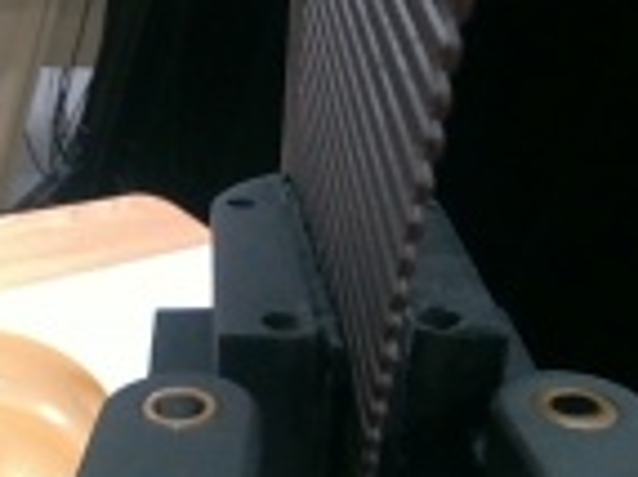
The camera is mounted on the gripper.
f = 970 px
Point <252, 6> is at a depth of 1.50 m.
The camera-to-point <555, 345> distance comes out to 1.32 m.
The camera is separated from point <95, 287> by 0.56 m.
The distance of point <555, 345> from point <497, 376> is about 1.28 m.
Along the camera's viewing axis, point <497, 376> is 0.09 m out.
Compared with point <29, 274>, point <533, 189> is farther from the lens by 0.74 m.
